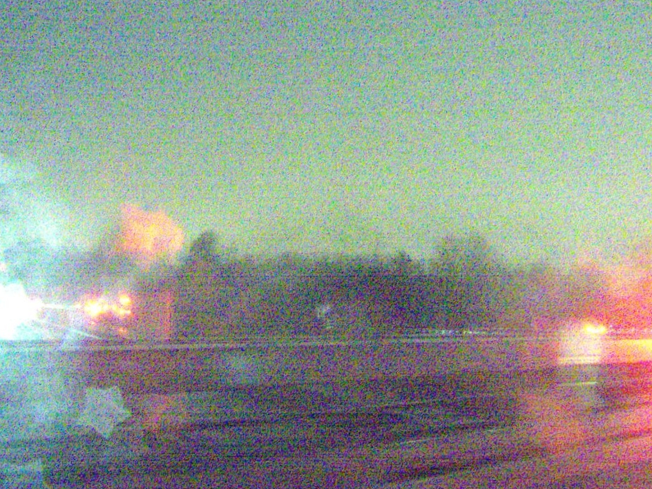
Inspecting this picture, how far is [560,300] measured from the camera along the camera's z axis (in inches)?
185

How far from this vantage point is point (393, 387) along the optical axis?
3.67 meters

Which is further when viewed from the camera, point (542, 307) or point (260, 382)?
point (542, 307)

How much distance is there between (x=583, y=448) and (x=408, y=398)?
144 cm

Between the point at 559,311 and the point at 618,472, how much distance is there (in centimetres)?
139

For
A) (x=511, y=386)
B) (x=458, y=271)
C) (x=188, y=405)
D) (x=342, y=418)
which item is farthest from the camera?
(x=458, y=271)

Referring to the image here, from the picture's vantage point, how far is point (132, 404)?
2.65m

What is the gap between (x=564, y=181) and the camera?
183 inches

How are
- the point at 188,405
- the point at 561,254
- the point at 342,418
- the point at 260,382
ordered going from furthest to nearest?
the point at 561,254, the point at 342,418, the point at 260,382, the point at 188,405

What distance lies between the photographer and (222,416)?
2.93 metres

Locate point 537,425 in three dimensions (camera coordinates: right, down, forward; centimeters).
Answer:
(137, 115, 469)

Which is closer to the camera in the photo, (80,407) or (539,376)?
(80,407)

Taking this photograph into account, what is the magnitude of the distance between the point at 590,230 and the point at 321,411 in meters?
2.24

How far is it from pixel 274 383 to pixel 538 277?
2.27m

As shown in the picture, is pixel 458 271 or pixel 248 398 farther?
pixel 458 271

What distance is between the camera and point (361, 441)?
12.4ft

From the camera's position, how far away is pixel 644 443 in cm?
516

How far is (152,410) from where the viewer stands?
2.70 metres

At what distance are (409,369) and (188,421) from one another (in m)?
1.38

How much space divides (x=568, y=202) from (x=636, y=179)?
0.37 m

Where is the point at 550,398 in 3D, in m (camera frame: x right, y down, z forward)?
(1.40, 0.95, 4.57)

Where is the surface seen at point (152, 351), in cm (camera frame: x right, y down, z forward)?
(-102, 60, 388)

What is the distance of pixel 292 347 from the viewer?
173 inches
